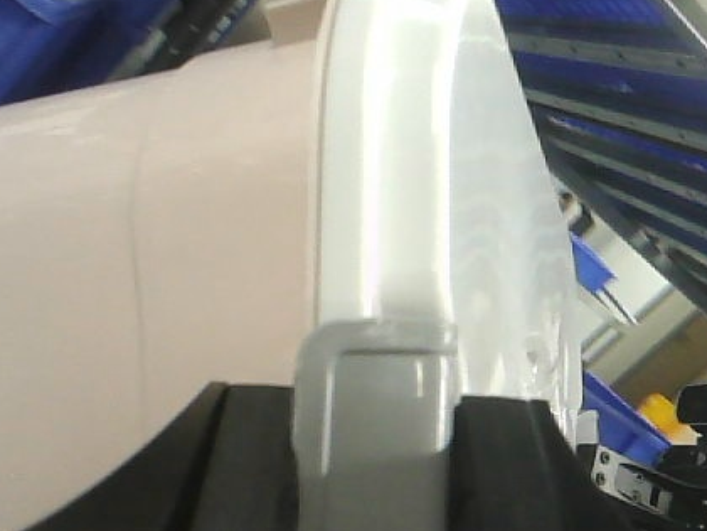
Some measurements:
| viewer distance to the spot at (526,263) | 20.1cm |
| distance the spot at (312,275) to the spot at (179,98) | 11.1cm |
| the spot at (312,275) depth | 10.4cm |
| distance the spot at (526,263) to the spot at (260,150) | 7.2cm |
